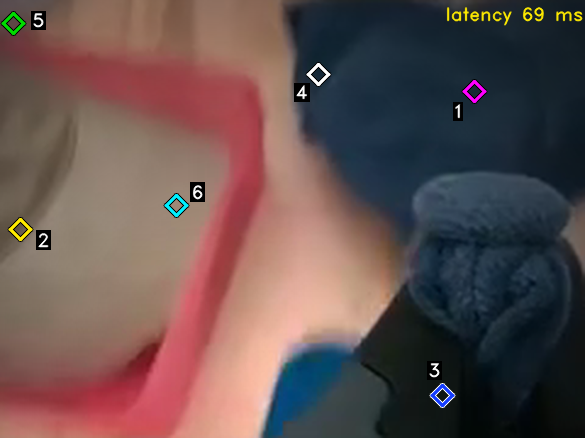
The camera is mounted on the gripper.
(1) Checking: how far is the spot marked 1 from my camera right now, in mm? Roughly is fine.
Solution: 390 mm
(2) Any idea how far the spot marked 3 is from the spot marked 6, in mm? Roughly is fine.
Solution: 331 mm
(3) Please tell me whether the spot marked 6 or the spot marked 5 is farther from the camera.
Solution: the spot marked 5
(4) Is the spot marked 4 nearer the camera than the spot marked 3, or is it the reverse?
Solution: the spot marked 3
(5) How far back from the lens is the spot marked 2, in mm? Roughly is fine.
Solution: 368 mm
